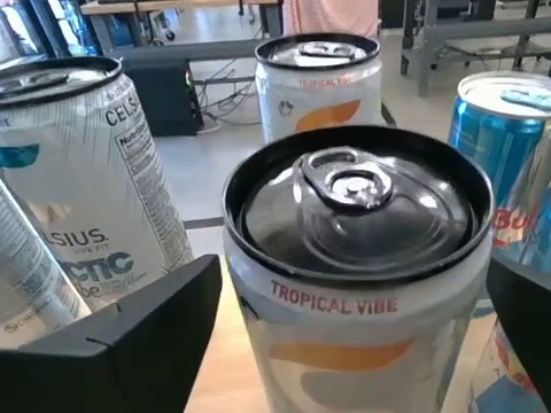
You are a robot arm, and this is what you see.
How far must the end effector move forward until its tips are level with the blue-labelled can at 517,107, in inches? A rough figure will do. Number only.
3
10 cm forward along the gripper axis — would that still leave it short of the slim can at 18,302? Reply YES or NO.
NO
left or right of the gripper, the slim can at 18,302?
left
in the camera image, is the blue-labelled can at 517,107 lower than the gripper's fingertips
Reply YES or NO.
NO
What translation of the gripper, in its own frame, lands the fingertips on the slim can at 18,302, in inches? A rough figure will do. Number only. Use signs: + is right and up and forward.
-7, -2, 2
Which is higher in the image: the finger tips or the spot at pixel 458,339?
the finger tips
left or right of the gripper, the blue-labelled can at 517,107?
right
